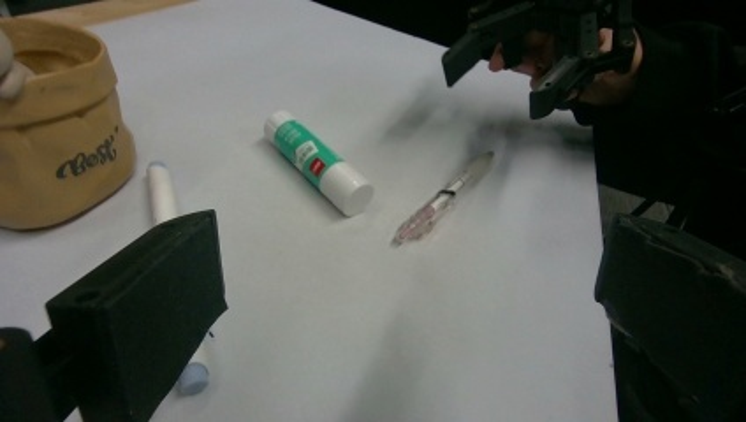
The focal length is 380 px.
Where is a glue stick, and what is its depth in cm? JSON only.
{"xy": [338, 180], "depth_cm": 23.8}
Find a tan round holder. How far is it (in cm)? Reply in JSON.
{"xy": [65, 136], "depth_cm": 17.8}
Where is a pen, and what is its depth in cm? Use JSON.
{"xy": [416, 227], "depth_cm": 24.9}
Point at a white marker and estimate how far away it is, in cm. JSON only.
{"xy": [192, 382], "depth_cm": 15.0}
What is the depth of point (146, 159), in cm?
25.0
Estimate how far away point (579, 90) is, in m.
0.26
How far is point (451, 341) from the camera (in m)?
0.20
